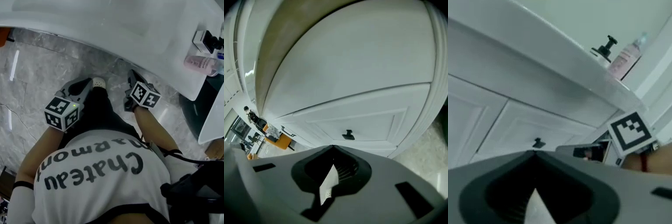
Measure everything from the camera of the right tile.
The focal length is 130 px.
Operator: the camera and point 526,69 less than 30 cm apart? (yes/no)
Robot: Yes.
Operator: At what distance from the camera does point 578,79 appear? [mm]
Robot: 206 mm.
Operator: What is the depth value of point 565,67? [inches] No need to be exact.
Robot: 7 in.
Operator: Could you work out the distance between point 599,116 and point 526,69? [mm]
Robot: 254 mm.
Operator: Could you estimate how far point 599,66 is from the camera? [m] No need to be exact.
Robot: 0.20 m.
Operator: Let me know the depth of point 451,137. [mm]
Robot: 258 mm.
